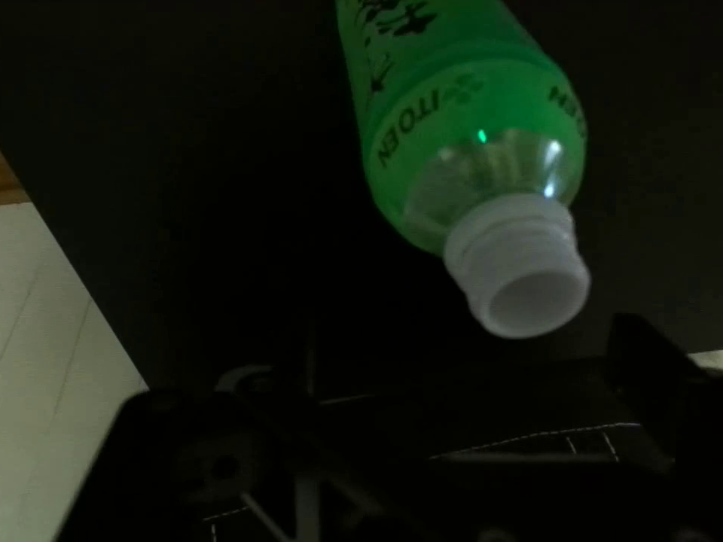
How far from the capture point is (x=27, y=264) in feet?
2.398

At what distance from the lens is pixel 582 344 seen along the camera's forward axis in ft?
1.606

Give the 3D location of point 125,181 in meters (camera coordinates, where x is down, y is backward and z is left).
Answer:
(-0.053, -0.325, 0.139)

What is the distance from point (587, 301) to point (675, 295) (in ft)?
0.237

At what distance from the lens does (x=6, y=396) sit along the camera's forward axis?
58.4 cm

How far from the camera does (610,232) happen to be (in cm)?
39.1

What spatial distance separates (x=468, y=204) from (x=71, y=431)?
1.780 ft

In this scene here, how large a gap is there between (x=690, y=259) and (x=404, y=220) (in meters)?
0.343

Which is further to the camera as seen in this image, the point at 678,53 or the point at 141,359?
the point at 141,359

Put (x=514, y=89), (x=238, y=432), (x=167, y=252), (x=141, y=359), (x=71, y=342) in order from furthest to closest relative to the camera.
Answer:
1. (x=71, y=342)
2. (x=141, y=359)
3. (x=167, y=252)
4. (x=514, y=89)
5. (x=238, y=432)

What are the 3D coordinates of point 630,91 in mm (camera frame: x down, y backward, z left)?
(-101, -312, -150)

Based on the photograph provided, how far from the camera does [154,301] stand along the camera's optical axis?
398 mm

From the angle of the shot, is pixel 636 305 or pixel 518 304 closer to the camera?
pixel 518 304

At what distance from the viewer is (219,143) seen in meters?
0.312

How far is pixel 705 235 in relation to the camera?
0.402 meters

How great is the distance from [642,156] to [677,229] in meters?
0.081

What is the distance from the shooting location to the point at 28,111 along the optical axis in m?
0.291

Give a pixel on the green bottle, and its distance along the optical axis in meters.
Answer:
(463, 135), 0.151 meters
